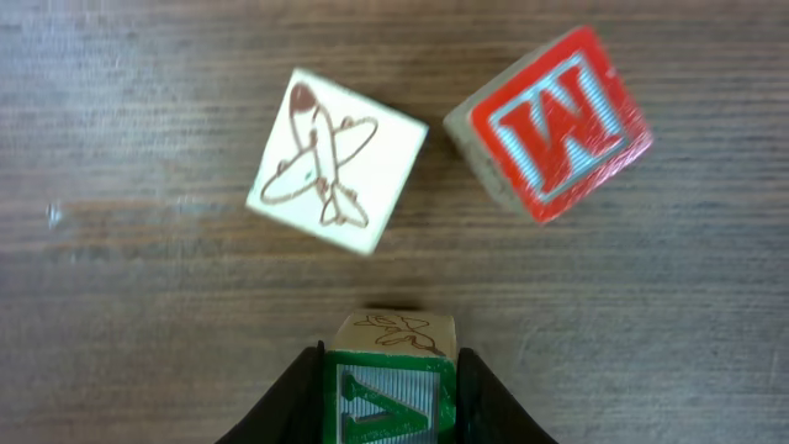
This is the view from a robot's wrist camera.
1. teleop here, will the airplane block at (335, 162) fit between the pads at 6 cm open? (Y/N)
Y
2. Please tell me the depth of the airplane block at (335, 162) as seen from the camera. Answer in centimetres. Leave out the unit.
8.2
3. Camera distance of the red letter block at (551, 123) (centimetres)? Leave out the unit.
8.2
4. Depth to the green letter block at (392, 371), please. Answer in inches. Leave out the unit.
3.4
